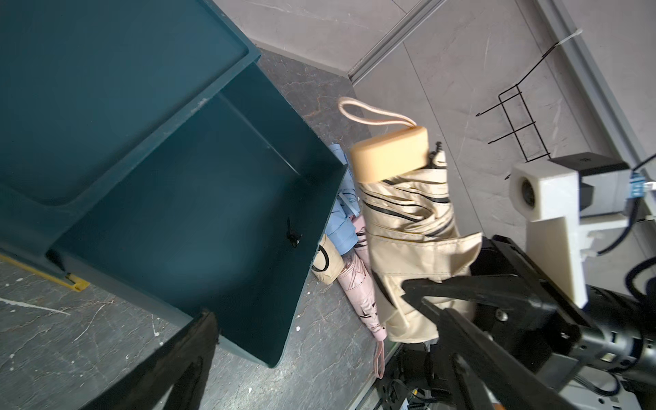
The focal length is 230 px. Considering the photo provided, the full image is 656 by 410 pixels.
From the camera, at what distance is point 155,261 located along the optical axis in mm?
163

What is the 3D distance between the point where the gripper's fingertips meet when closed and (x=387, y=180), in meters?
0.091

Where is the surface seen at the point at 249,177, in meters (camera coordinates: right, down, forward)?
(-0.079, -0.017, 0.236)

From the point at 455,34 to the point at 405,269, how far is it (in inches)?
28.37

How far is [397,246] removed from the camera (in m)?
0.159

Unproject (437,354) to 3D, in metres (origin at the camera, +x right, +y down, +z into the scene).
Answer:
(0.214, 0.290, 0.446)

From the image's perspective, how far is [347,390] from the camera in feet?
1.332

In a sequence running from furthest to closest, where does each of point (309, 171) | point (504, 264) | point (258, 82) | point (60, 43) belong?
point (309, 171), point (258, 82), point (504, 264), point (60, 43)

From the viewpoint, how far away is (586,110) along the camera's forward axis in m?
0.497

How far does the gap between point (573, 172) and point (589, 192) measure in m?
0.015

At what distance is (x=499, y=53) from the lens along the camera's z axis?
57.6 centimetres

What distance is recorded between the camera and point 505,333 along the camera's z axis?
0.507ft

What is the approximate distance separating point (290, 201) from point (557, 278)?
228 millimetres

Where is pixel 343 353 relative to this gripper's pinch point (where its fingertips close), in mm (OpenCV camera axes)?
(30, 222, 330)

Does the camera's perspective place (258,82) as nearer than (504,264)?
No

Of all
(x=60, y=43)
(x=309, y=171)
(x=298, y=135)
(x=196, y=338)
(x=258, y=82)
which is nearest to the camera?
(x=196, y=338)

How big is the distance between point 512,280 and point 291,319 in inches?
5.88

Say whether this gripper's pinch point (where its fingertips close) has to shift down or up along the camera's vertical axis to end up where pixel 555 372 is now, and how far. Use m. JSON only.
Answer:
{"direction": "down", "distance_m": 0.051}

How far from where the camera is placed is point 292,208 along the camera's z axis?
0.258 meters

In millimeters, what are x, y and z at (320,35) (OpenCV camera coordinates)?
(-18, -412, 628)

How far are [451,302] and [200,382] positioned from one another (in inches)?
6.47

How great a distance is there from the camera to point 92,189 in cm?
9.8

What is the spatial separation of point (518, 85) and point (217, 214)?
0.721 m

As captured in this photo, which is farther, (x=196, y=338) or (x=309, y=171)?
(x=309, y=171)

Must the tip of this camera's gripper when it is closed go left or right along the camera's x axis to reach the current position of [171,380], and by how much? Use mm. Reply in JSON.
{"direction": "left", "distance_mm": 48}

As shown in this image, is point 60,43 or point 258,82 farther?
point 258,82

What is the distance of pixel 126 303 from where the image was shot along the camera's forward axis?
256mm
